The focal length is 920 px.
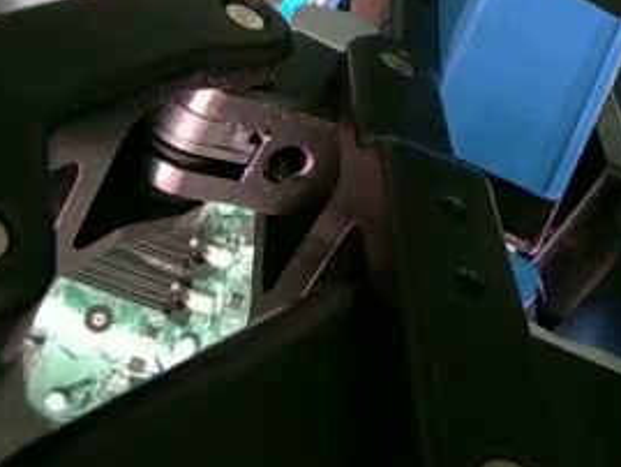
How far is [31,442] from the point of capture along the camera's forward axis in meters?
0.068

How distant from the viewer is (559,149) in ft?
0.422

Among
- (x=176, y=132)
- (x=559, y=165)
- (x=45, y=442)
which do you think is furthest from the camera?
(x=559, y=165)

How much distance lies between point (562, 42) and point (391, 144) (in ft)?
0.148

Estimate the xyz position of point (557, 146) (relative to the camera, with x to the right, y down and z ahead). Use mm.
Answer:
(36, -12, 128)

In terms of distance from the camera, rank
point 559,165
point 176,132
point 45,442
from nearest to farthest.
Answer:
point 45,442, point 176,132, point 559,165

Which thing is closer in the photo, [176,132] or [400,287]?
[400,287]

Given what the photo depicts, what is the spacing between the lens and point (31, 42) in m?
0.090

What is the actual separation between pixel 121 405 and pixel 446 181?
4.1cm

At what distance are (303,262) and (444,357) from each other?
35 mm

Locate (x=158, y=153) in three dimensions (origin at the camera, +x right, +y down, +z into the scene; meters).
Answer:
(-0.017, -0.009, 0.107)

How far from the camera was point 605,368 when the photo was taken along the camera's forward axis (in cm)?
9.2

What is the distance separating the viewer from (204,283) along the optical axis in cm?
41.3

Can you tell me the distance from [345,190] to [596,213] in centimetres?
4.5

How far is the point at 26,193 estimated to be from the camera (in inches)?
2.97

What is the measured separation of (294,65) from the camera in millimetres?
120

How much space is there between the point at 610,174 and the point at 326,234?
1.89 inches

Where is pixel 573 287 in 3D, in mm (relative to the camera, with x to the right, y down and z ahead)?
(37, 8, 126)

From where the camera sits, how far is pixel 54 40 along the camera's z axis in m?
0.092

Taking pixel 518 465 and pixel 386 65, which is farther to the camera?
pixel 386 65

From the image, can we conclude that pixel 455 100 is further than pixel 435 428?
Yes

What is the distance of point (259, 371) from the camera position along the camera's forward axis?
0.077m

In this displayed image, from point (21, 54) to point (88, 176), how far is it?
15 millimetres
